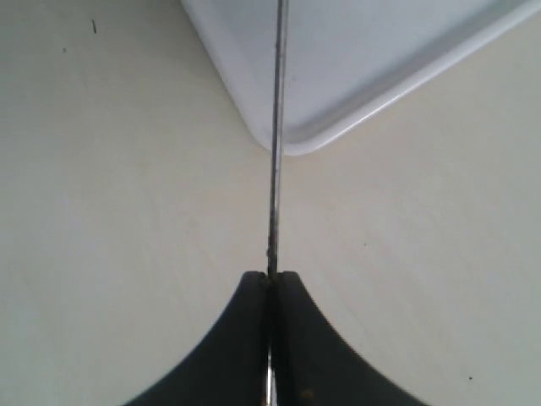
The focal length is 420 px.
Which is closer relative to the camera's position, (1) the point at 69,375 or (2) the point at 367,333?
(2) the point at 367,333

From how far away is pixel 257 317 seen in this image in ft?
0.29

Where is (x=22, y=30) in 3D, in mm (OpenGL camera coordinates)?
(-208, 132, -354)

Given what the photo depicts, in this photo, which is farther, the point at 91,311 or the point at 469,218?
the point at 91,311

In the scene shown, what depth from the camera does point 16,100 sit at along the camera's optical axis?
0.34 metres

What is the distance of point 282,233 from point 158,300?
0.09 meters

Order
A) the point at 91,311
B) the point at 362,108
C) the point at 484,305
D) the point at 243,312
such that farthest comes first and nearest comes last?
the point at 91,311, the point at 362,108, the point at 484,305, the point at 243,312

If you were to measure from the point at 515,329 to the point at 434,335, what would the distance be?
3.3 cm

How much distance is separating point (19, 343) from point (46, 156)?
0.437 feet

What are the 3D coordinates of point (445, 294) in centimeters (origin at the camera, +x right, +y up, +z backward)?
(8.1, -4.9, -19.2)

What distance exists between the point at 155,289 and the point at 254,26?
173 millimetres

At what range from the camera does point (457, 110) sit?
205 millimetres

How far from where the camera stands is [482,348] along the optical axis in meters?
0.18

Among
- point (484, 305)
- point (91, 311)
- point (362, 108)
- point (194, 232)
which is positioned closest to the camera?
point (484, 305)

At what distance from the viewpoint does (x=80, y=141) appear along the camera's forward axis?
303 mm

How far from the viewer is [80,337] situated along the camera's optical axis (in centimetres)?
27.1

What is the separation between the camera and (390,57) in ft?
0.73

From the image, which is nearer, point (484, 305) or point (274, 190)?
point (484, 305)

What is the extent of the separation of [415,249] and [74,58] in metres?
0.28

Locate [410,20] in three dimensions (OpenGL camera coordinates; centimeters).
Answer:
(7.4, 8.7, -22.1)

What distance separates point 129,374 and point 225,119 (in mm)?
164

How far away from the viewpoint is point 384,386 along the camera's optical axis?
0.217ft

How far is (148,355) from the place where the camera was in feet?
0.81
